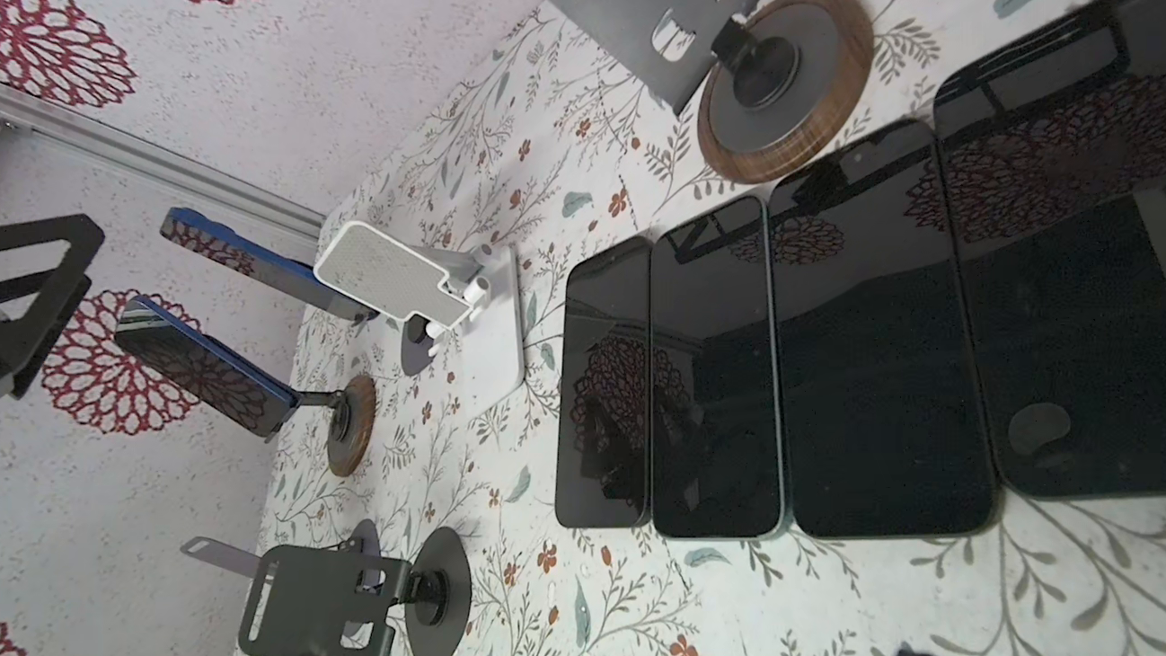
the dark phone at 714,376 depth from viewpoint ... 277 millimeters.
true length of the dark phone at 714,376 ... 146 millimeters.
